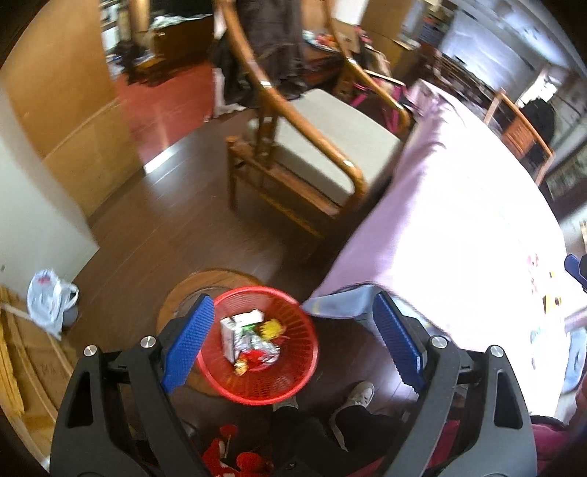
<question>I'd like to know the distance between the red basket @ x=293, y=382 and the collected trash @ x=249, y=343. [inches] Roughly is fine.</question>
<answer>5 inches</answer>
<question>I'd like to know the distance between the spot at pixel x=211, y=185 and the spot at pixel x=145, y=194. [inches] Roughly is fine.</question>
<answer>16 inches</answer>
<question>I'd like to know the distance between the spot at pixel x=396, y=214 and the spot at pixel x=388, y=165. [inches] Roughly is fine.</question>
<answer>20 inches</answer>
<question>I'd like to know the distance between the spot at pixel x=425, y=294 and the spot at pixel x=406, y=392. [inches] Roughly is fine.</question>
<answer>40 inches</answer>
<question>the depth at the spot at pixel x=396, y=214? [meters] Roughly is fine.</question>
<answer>0.29 meters</answer>
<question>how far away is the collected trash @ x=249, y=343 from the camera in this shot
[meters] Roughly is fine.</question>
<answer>0.43 meters</answer>
